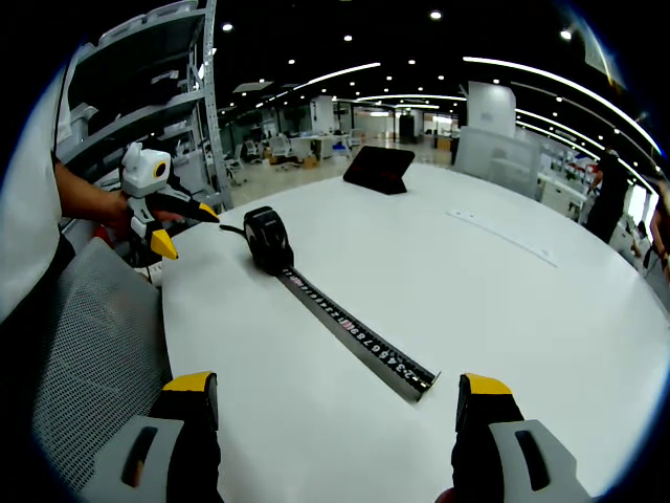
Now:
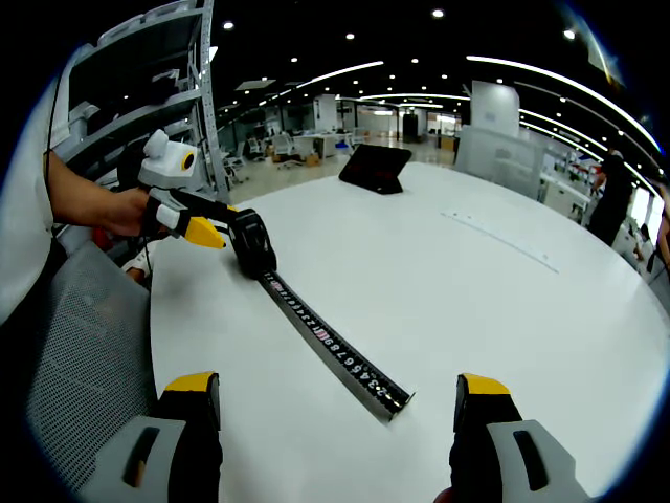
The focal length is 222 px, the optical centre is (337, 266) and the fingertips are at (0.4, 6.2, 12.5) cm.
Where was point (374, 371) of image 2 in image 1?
[400, 356]
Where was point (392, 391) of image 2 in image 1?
[419, 374]
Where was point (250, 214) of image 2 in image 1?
[268, 211]
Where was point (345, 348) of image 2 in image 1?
[371, 336]
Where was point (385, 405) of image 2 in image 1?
[414, 385]
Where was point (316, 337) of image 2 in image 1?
[342, 328]
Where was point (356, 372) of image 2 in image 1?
[383, 358]
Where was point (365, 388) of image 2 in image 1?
[394, 371]
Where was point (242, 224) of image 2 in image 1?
[261, 221]
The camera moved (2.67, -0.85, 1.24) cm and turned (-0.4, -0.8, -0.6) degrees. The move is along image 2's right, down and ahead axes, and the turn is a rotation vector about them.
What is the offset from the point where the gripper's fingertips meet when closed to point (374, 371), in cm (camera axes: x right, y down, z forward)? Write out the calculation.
Same point in image 1: (400, 356)
Lens distortion: too large to triangulate
Depth by eye: about 17.0 cm
Right of the camera: about 3.0 cm
Down from the camera: about 8.8 cm
Offset = (right, down, depth) - fingertips = (3.0, 8.8, 17.0) - (0.4, 6.2, 12.5) = (2.6, 2.6, 4.5) cm
Is that point where the fingertips would close? no
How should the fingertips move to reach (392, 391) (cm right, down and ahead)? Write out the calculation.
Same point in image 1: (419, 374)
Lens distortion: too large to triangulate
Depth by eye: about 15.2 cm
Right of the camera: about 4.4 cm
Down from the camera: about 10.0 cm
Offset = (right, down, depth) - fingertips = (4.4, 10.0, 15.2) - (0.4, 6.2, 12.5) = (4.0, 3.8, 2.7) cm
Is that point where the fingertips would close? no
